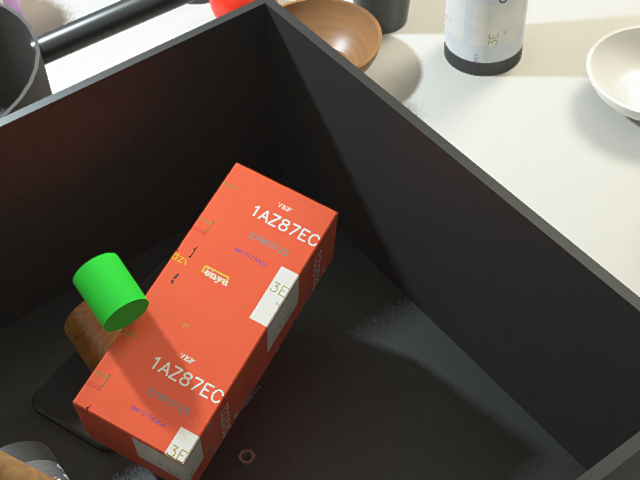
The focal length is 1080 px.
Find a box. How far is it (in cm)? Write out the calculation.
Pixel: (209, 326)
Edges: (126, 456), (288, 188)
Apparent span = √((288 - 126)² + (456 - 188)²) = 313 px
Physical span ≈ 18.9 cm
Distance from the camera = focal length × physical span / apparent span = 1080 × 18.9 / 313 = 65.2 cm
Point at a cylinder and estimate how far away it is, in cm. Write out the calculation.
Pixel: (110, 292)
Edges: (90, 261), (130, 322)
Apparent span = √((130 - 90)² + (322 - 261)²) = 73 px
Physical span ≈ 4.2 cm
Distance from the camera = focal length × physical span / apparent span = 1080 × 4.2 / 73 = 62.1 cm
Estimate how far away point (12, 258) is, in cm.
73.6
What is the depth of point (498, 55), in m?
0.918
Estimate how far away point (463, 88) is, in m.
0.925
